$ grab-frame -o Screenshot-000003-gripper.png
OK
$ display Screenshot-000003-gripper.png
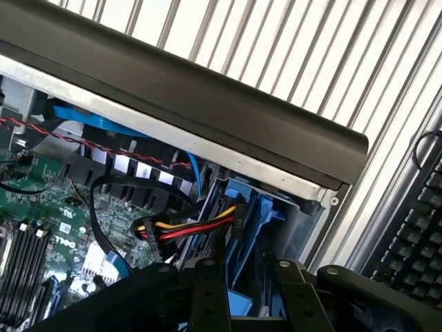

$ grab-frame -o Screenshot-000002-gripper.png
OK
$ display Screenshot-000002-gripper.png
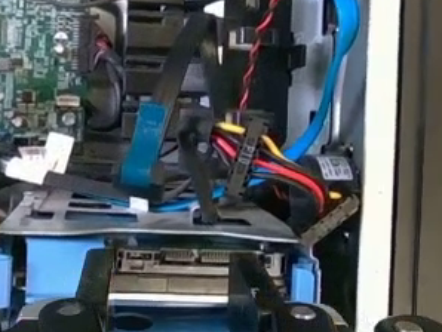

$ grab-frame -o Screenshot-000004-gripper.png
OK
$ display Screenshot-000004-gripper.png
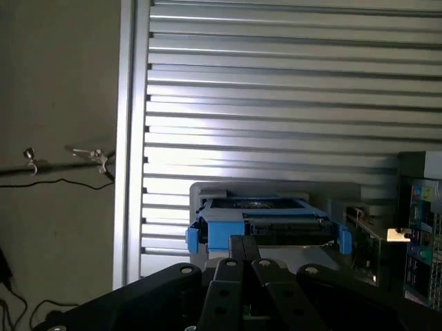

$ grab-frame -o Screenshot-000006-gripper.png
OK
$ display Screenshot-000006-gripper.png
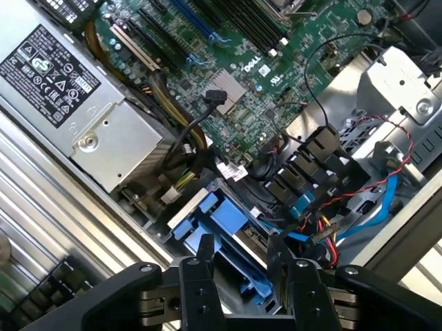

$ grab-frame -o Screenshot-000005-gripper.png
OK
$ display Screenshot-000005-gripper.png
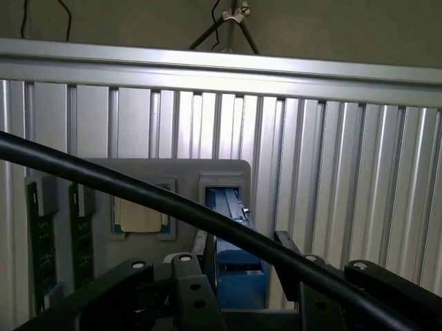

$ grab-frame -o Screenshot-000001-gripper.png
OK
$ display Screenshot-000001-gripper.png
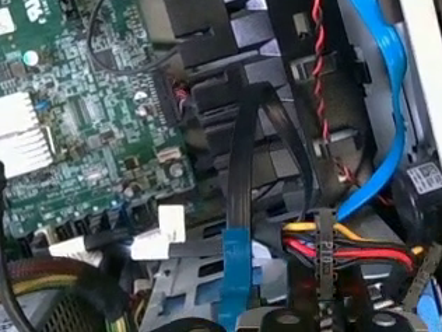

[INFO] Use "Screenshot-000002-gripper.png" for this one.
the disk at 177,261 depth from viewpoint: 8.4 inches
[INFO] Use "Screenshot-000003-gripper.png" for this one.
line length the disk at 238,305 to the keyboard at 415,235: 9.3 inches
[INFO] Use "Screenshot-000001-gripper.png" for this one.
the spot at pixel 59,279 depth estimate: 10.5 inches
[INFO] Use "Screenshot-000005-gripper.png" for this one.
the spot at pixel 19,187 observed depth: 10.4 inches
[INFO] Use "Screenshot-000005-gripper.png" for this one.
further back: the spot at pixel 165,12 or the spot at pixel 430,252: the spot at pixel 165,12
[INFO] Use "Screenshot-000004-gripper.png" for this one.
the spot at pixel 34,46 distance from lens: 49.3 inches
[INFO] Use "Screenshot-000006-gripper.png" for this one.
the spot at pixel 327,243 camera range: 8.0 inches
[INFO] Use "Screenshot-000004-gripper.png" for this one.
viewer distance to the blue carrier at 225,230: 7.6 inches
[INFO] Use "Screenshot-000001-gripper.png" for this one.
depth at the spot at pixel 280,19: 9.1 inches
